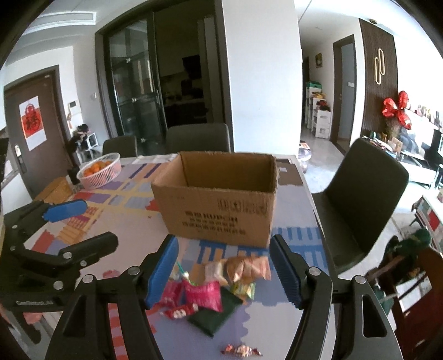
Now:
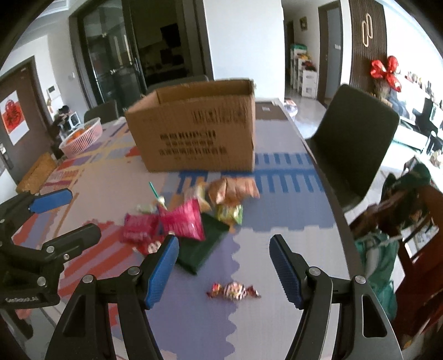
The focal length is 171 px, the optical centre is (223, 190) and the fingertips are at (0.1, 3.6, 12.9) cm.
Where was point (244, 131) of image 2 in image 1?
[264, 220]
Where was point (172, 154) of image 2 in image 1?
[195, 227]
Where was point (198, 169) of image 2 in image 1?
[218, 240]
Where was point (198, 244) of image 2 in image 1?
[217, 314]
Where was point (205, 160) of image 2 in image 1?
[225, 236]
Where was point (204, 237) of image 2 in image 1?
[222, 310]
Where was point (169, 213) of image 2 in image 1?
[194, 289]
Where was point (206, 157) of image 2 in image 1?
[226, 234]
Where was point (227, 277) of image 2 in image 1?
[237, 340]
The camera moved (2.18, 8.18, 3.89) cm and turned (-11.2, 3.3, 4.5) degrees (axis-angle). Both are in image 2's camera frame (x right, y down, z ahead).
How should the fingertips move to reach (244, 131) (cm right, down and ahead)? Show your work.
Same point in image 1: (264, 220)
Lens distortion: too large to triangulate
Estimated depth ≈ 25.3 cm
Right of the camera ≈ 3.1 cm
Down from the camera ≈ -9.2 cm
Offset = (right, down, depth) − fingertips = (3.1, -9.2, 25.3) − (0.1, 3.6, 12.9) = (3.0, -12.8, 12.4) cm
Between the fingers? no
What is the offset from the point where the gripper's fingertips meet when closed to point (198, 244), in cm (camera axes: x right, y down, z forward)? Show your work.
Same point in image 1: (217, 314)
Lens distortion: too large to triangulate
Estimated depth ≈ 22.0 cm
Right of the camera ≈ -3.4 cm
Down from the camera ≈ 7.2 cm
Offset = (right, down, depth) − fingertips = (-3.4, 7.2, 22.0) − (0.1, 3.6, 12.9) = (-3.5, 3.6, 9.1) cm
Between the fingers? no
